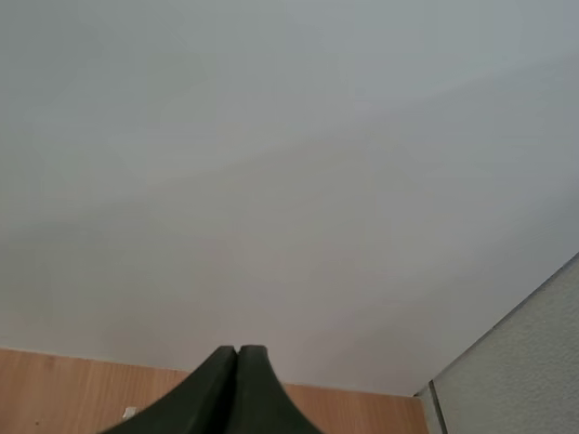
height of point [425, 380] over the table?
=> 52 mm
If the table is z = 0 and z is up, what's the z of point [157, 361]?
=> 16 mm
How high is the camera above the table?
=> 556 mm
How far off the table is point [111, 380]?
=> 0 mm
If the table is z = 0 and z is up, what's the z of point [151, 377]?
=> 0 mm
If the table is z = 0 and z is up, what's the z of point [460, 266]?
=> 296 mm
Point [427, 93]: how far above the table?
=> 457 mm
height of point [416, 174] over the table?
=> 390 mm
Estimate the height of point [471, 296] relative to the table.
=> 253 mm
